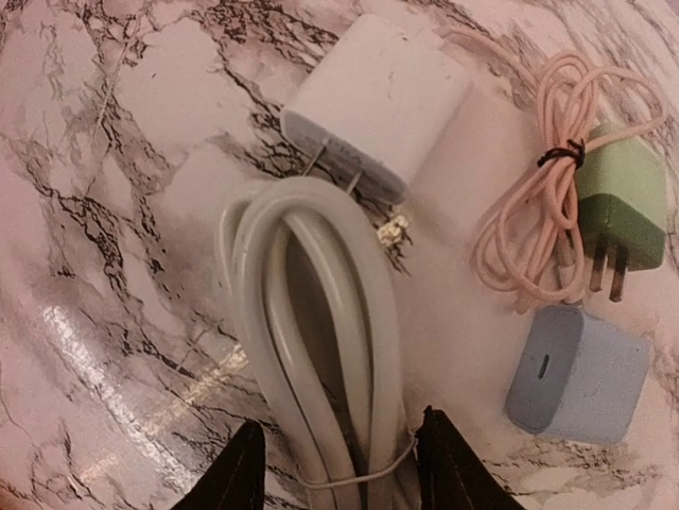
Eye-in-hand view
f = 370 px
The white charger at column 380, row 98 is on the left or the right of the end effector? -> right
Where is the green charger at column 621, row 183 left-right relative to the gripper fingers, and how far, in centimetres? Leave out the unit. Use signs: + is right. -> 9.8
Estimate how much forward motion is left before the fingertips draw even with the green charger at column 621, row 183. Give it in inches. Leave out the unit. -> 1.4
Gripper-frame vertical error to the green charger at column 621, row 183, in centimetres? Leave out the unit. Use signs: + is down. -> -6.7
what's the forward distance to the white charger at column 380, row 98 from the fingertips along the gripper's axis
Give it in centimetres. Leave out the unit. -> 3.8
